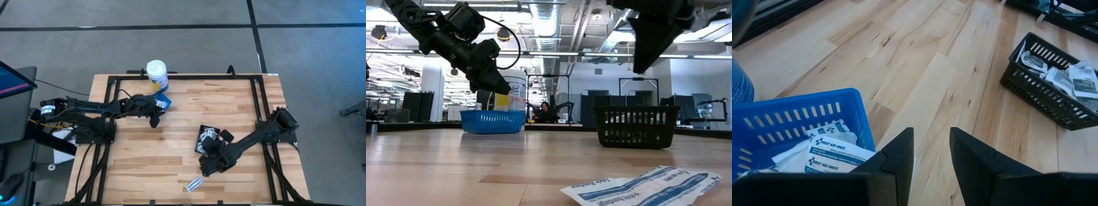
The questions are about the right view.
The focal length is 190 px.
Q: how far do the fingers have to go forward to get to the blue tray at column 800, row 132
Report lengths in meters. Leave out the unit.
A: 0.07
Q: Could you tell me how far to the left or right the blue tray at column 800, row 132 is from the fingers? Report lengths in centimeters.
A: 13 to the left
